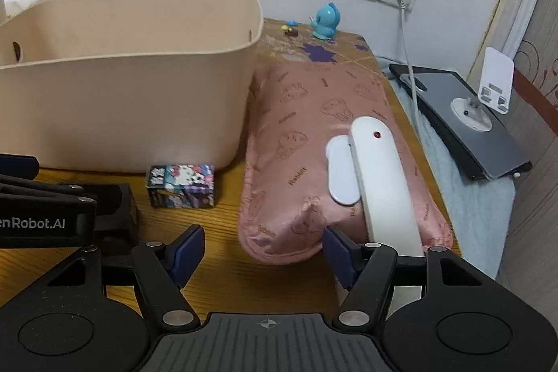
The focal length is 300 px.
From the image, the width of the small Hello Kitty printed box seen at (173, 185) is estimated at 1.3 in.
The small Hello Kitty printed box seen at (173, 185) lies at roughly 8.4 in from the camera.
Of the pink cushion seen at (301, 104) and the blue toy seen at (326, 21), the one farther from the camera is the blue toy.
